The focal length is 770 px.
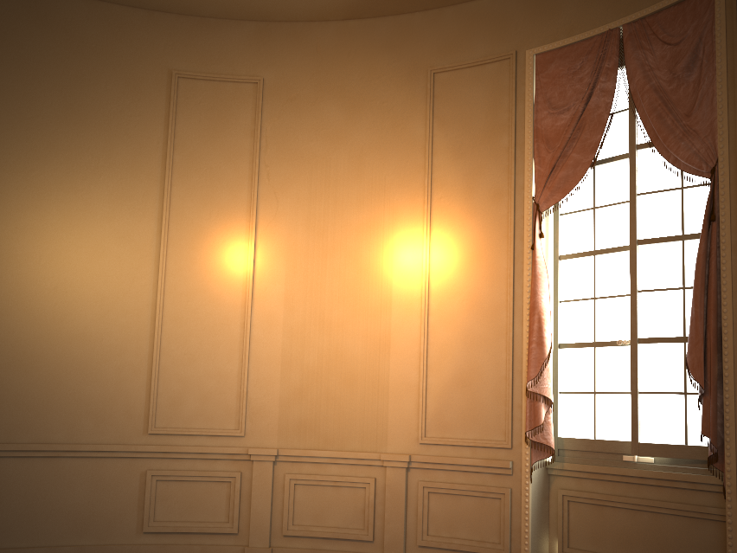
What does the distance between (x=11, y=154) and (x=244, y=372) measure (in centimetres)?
229

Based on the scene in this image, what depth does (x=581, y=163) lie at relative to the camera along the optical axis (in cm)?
509

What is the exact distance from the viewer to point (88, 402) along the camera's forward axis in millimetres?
5613

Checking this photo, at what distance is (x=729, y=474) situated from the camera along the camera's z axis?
3998 mm

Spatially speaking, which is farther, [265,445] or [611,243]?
[265,445]

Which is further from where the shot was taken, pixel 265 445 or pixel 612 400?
pixel 265 445

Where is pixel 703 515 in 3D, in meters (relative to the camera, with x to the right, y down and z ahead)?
(1.94, 1.38, 4.33)

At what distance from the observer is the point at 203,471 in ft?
18.6

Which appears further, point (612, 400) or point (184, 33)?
point (184, 33)

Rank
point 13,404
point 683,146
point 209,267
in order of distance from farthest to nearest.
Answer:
point 209,267
point 13,404
point 683,146

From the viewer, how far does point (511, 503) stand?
198 inches

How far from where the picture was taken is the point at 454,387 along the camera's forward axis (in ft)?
17.7

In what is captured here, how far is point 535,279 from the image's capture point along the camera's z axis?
507 centimetres

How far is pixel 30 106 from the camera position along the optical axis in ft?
18.9

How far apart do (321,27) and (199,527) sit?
3.98 m

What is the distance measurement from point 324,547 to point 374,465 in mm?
707

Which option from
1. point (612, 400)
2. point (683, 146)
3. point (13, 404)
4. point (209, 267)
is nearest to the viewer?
point (683, 146)

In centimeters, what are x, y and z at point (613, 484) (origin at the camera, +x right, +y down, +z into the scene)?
(157, 133, 481)

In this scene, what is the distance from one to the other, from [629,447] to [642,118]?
6.78 feet

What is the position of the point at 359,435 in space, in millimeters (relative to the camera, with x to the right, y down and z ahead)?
(-67, 1173, 5608)

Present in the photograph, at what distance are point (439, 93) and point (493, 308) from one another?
171 centimetres

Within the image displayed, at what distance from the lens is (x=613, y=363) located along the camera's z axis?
4.94m

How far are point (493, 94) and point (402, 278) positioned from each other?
1486 mm
